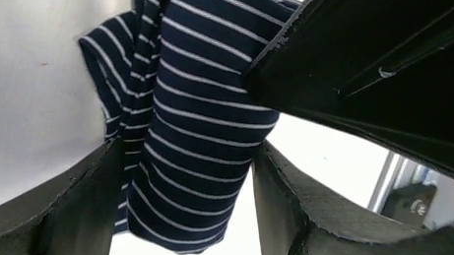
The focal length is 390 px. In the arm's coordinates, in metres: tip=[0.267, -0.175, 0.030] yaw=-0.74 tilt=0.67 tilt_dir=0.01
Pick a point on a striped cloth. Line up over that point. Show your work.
Striped cloth: at (167, 61)
Where the gripper would land: (189, 143)
Gap right in the picture ~ -0.008 m
Gap up in the picture ~ 0.036 m
Picture right, in the arm's axes = (cos(yaw), sin(yaw)) = (cos(-0.74), sin(-0.74)) = (0.738, -0.674)
Picture up, in the arm's axes = (-sin(yaw), cos(yaw)) = (0.674, 0.738)
Move = gap right * picture right + gap up * picture up = -0.008 * (0.738, -0.674) + 0.036 * (0.674, 0.738) = (0.018, 0.032) m
Target = tip + move = (0.267, -0.175) + (0.018, 0.032) = (0.285, -0.143) m
Length of the move = sqrt(0.018**2 + 0.032**2) = 0.037 m
Lined up already (within 0.02 m)? 0.037 >= 0.02, so no
